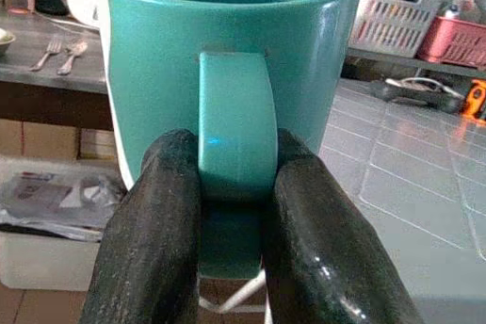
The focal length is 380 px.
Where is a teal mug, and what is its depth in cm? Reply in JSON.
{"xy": [233, 53], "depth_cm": 8.6}
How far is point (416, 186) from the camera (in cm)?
45.5
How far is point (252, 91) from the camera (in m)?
0.08
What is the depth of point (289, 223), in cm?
6.2
